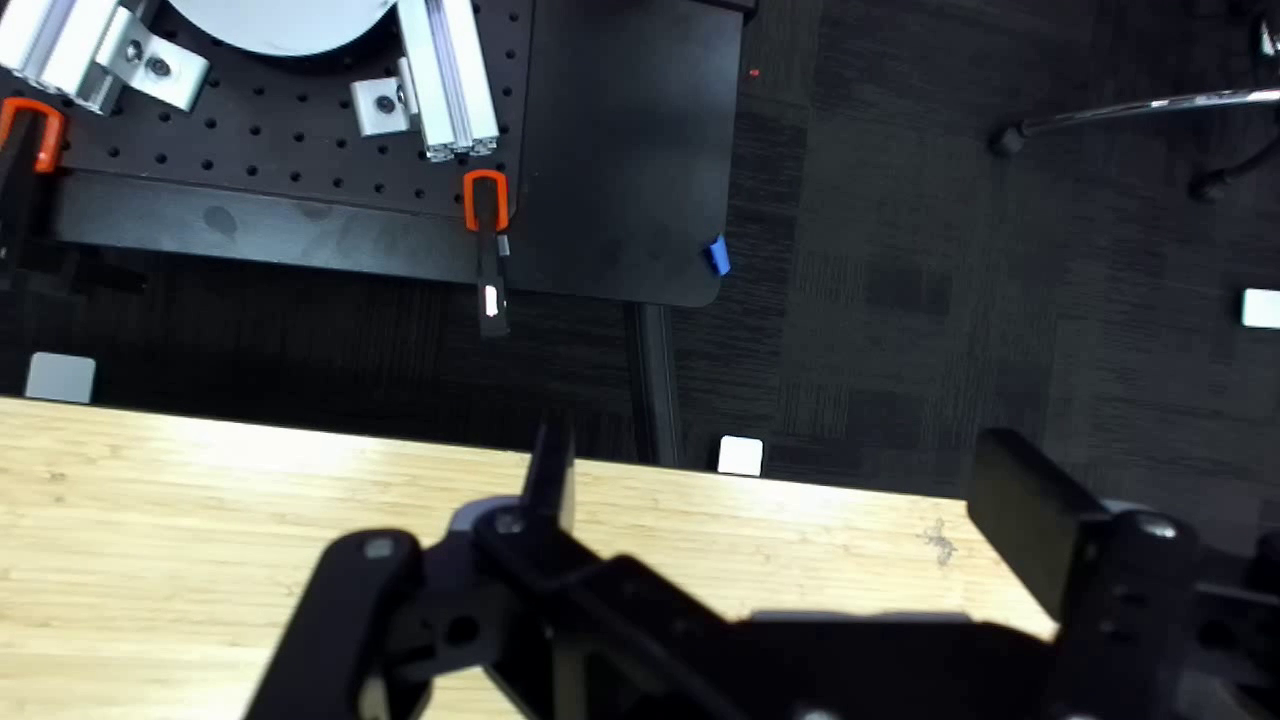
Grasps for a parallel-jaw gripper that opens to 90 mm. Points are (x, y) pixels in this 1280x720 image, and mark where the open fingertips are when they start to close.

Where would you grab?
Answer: [[461, 254], [515, 255]]

